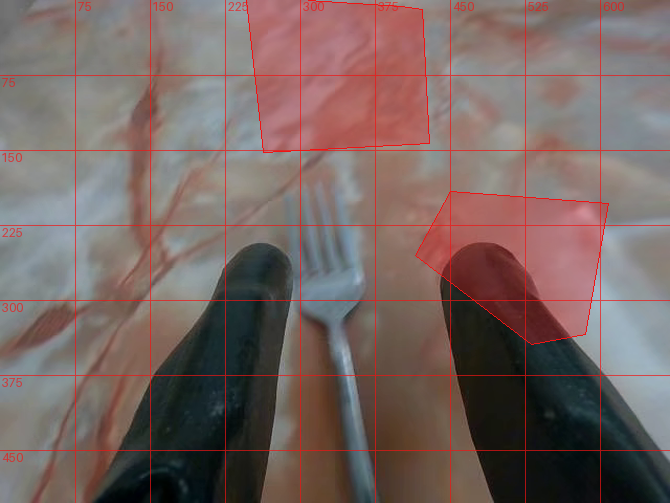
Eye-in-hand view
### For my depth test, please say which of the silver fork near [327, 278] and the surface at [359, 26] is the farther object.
the surface at [359, 26]

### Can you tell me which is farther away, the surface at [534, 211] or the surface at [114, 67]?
the surface at [114, 67]

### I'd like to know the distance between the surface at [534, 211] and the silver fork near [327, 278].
~0.08 m

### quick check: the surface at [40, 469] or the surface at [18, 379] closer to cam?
the surface at [40, 469]

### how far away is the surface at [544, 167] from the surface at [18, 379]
~0.21 m

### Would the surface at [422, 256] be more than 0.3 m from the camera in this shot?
no

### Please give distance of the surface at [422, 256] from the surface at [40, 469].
~0.14 m

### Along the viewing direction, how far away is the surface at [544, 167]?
~0.18 m

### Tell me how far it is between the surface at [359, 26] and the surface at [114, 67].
~0.17 m

